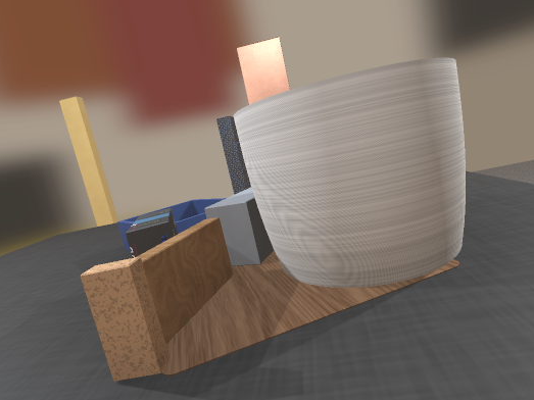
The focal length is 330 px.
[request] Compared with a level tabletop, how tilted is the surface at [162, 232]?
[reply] Approximately 90°.
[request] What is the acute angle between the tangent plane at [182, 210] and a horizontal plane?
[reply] Approximately 89°.
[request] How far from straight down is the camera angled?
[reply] Approximately 81°.
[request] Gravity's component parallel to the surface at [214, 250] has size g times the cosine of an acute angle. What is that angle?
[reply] Approximately 0°.
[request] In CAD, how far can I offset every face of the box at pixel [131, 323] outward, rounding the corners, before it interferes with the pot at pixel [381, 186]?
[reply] Approximately 0.103 m.
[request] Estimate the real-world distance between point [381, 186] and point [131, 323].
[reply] Approximately 0.172 m.
